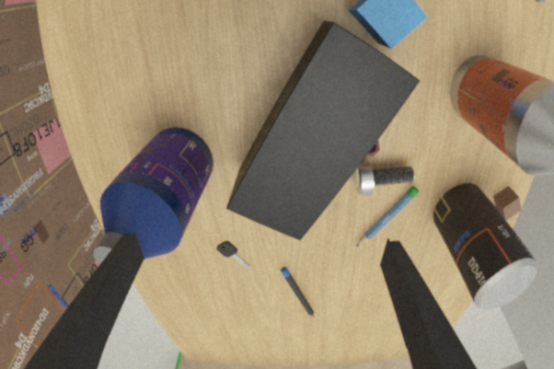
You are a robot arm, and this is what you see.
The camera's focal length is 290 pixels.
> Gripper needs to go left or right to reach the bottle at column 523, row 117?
Right
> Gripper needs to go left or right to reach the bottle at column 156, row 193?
Left
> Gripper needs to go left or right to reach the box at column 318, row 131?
Right
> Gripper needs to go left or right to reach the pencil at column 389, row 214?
Right
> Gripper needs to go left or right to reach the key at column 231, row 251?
Left
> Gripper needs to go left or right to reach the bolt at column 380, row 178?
Right
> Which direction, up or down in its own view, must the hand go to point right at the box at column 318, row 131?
Up
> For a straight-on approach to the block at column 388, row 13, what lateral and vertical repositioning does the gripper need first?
80 millimetres to the right, then 92 millimetres up
